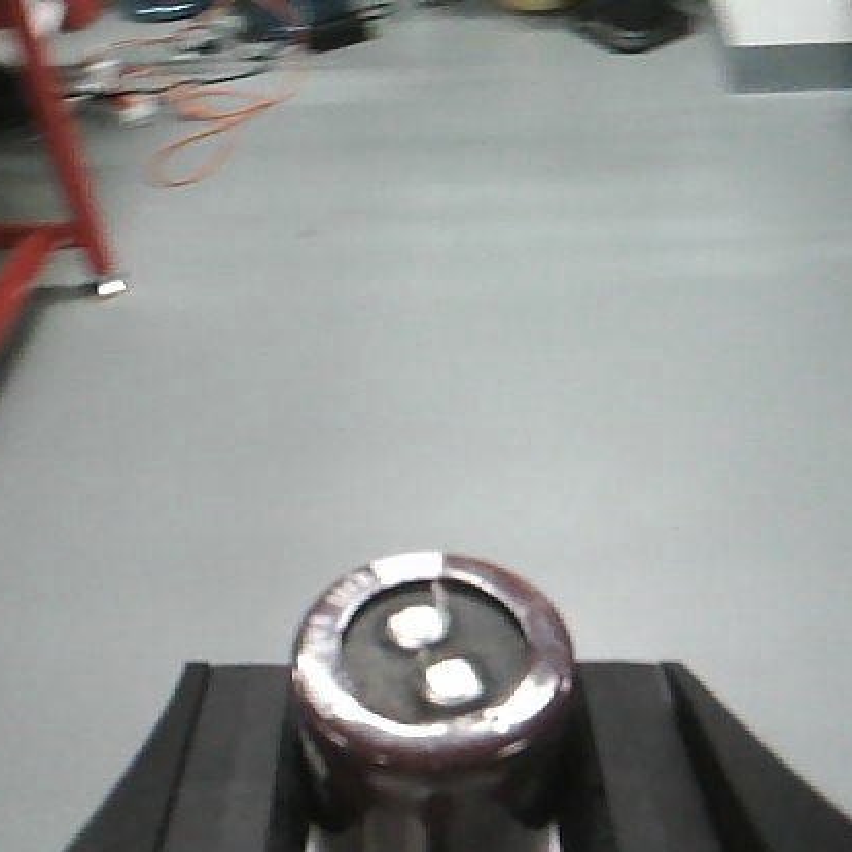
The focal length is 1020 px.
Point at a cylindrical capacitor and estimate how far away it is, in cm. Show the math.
Pixel: (435, 659)
Edge pixels: (309, 761), (550, 761)
Span in pixels = 550 - 309 = 241 px
Actual span: about 2.8 cm
Depth = focal length * actual span / span in pixels = 1020 * 2.8 / 241 = 11.9 cm
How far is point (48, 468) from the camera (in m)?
1.65
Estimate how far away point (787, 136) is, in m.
2.21
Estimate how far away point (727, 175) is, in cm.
211.5
